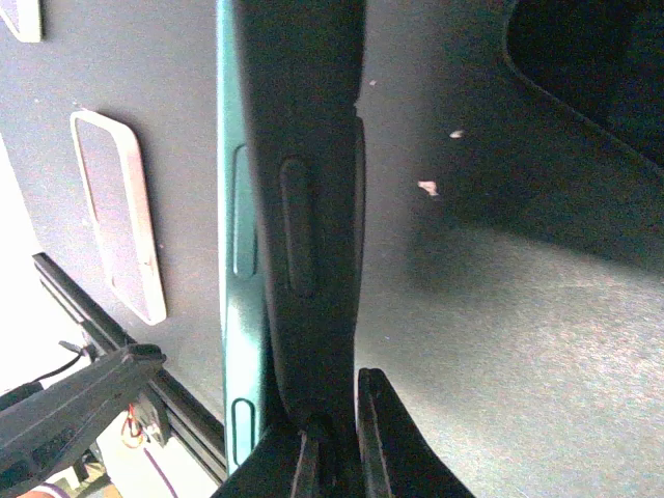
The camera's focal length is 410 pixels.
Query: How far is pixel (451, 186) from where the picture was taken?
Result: 118mm.
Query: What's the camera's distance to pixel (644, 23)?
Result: 77mm.
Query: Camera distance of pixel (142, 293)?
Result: 300mm.
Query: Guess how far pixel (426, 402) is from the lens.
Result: 154mm.
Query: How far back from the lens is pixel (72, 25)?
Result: 257mm.
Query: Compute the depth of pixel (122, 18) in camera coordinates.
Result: 212mm.
